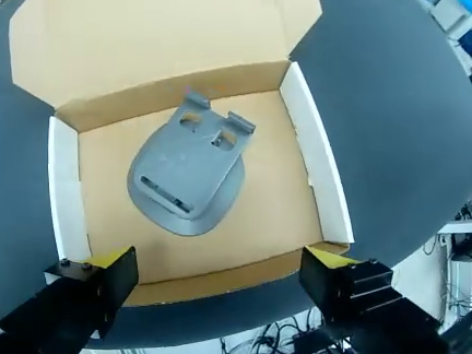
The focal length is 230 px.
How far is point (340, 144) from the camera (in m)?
0.192
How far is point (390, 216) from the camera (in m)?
0.178
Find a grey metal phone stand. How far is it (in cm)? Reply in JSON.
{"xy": [187, 176], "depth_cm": 16.8}
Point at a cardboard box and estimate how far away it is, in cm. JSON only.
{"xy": [191, 288], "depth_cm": 14.5}
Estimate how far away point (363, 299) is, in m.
0.056
